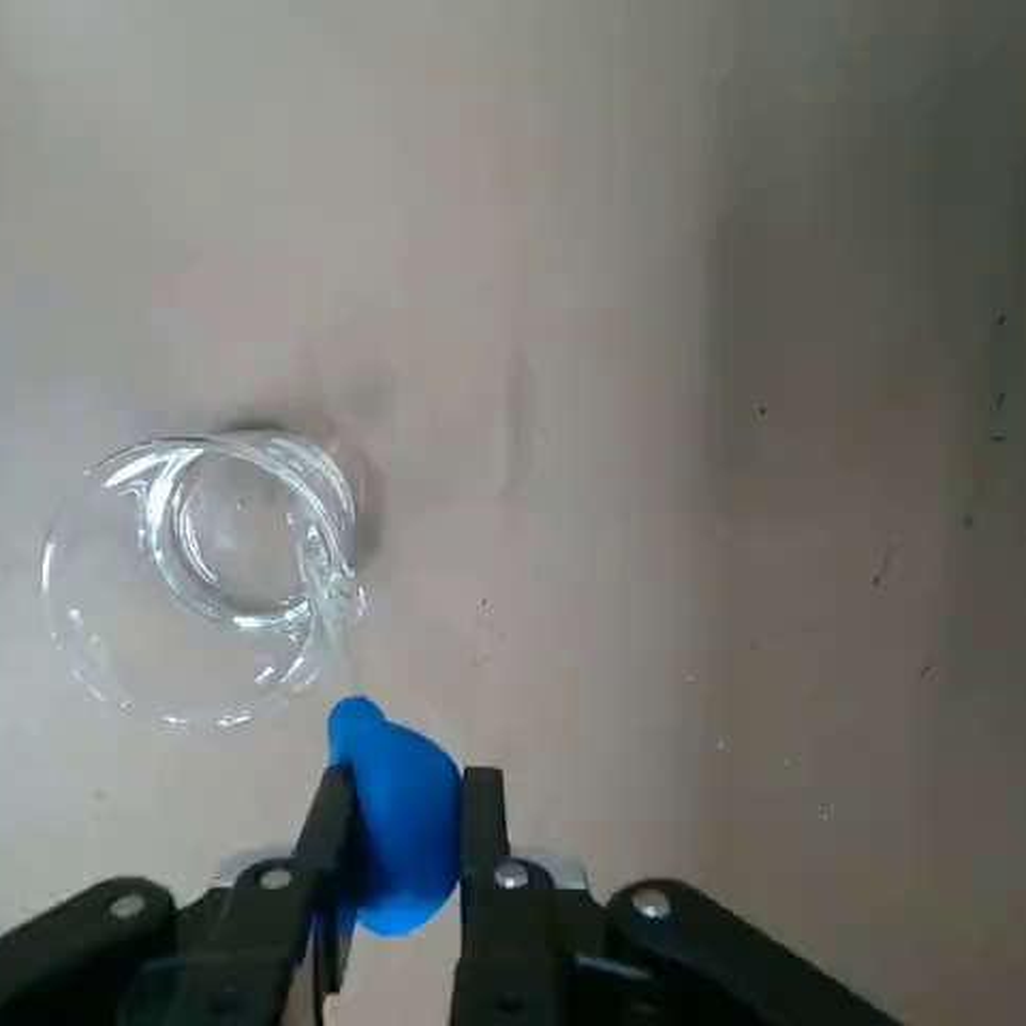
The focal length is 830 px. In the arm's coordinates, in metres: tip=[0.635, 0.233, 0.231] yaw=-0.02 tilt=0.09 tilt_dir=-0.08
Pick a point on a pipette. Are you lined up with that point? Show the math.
Pipette: at (392, 821)
Going straight down, the gripper lands at: (417, 806)
Error right in the picture ≈ -0.004 m
Error up in the picture ≈ 0.006 m
Picture right, in the arm's axes = (cos(yaw), sin(yaw)) = (cos(-0.02), sin(-0.02)) = (1.000, -0.020)
Picture up, in the arm's axes = (-sin(yaw), cos(yaw)) = (0.020, 1.000)
Move = error right × picture right + error up × picture up = -0.004 × (1.000, -0.020) + 0.006 × (0.020, 1.000) = (-0.004, 0.006) m
New position = tip + move = (0.635, 0.233) + (-0.004, 0.006) = (0.631, 0.239) m
Distance to move = √((-0.004)² + 0.006²) = 0.007 m
Lined up (within 0.02 m)? 0.007 < 0.02, so yes
